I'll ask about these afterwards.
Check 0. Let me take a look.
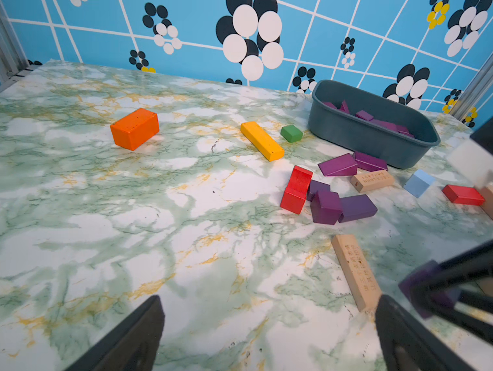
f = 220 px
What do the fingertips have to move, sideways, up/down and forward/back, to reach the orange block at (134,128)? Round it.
18 centimetres to the left; 2 centimetres up; 23 centimetres forward
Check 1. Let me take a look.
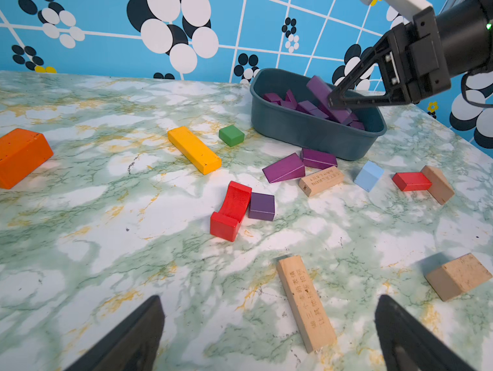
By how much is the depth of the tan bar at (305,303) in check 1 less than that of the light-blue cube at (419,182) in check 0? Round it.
16 centimetres
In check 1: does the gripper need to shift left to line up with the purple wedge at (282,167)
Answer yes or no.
no
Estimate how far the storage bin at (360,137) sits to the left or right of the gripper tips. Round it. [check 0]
18 centimetres to the right
